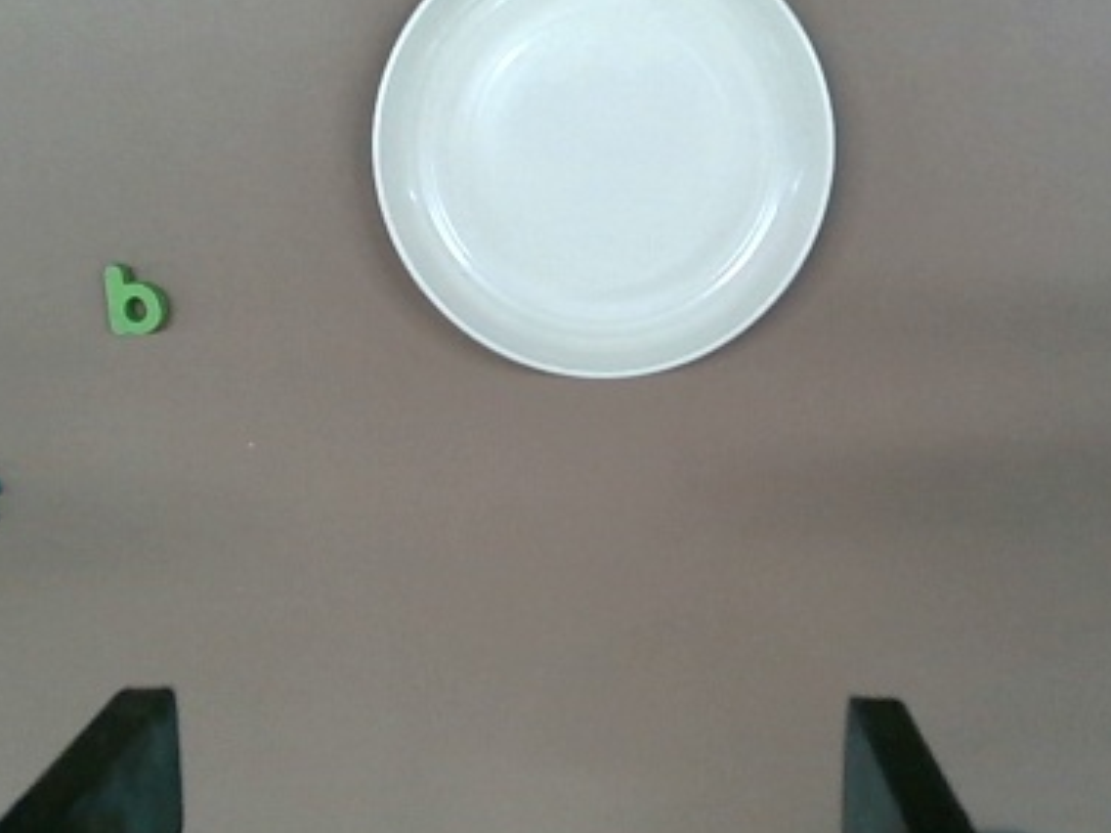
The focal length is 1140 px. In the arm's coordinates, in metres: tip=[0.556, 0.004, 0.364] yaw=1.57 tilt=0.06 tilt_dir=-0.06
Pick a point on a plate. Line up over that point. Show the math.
Plate: pixel (605, 142)
Where the gripper would land: (568, 298)
Offset right in the image ≈ 0.017 m
Offset up in the image ≈ 0.071 m
Image right, in the arm's axes = (cos(yaw), sin(yaw)) = (cos(1.57), sin(1.57)) = (0.001, 1.000)
Image up, in the arm's axes = (-sin(yaw), cos(yaw)) = (-1.000, 0.001)
Move = offset right × image right + offset up × image up = 0.017 × (0.001, 1.000) + 0.071 × (-1.000, 0.001) = (-0.071, 0.017) m
Goal = tip + move = (0.556, 0.004) + (-0.071, 0.017) = (0.485, 0.021) m
Length of the move = √((-0.071)² + 0.017²) = 0.073 m
Lined up to begin with (within 0.02 m)? 0.073 ≥ 0.02, so no
